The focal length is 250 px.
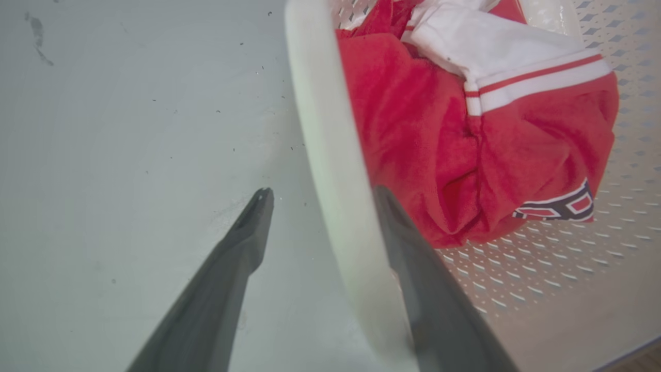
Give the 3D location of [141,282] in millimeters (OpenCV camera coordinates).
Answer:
(-179, 99, 235)

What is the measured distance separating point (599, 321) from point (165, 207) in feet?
1.047

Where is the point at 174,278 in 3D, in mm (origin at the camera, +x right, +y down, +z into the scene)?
(-147, 95, 236)

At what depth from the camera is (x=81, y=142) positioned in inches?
8.44

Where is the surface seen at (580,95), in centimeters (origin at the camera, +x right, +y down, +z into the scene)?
(16.5, -5.5, 15.8)

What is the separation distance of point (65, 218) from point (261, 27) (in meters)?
0.251

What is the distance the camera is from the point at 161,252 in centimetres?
23.2

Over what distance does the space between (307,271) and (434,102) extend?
0.184 meters

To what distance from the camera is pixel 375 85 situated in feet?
0.550

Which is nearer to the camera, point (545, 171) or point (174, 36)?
point (545, 171)

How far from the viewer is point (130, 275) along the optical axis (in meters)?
0.234

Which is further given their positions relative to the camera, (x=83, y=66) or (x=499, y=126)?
(x=83, y=66)

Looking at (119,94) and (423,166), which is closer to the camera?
(423,166)

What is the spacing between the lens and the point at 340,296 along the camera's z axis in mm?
251

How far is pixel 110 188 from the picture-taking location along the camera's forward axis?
0.731 ft

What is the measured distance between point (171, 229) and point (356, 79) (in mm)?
208

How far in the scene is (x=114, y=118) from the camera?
21.4 centimetres

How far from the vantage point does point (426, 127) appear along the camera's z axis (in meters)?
0.158

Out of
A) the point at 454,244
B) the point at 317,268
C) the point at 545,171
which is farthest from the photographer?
the point at 317,268

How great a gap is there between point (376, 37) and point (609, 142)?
16.8cm

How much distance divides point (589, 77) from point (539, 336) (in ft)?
0.533

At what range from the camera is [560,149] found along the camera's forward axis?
0.475 feet

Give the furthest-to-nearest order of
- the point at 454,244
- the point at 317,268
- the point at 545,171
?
1. the point at 317,268
2. the point at 454,244
3. the point at 545,171
